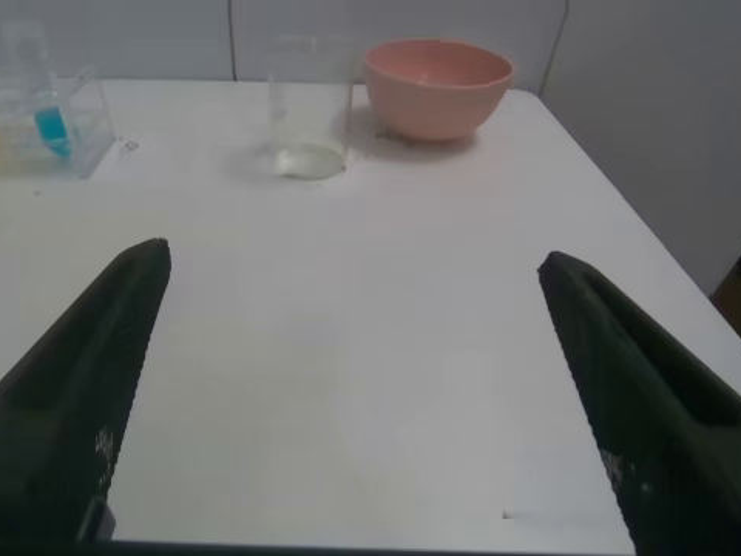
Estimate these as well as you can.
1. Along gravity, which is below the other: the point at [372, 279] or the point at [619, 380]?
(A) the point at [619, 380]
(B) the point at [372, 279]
(B)
